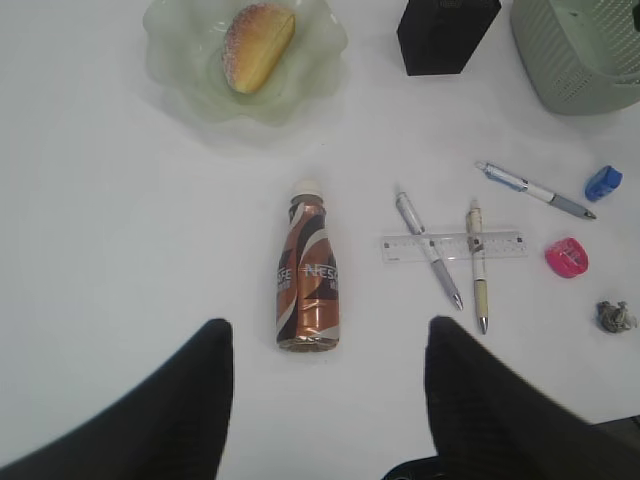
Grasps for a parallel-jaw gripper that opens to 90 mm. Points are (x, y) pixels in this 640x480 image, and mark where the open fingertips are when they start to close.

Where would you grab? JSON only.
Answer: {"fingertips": [[548, 235], [581, 284]]}

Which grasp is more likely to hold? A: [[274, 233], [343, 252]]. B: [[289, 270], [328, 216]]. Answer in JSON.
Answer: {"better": "A", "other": "finger_hits_object"}

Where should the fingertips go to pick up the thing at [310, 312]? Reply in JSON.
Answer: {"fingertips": [[267, 259], [343, 261]]}

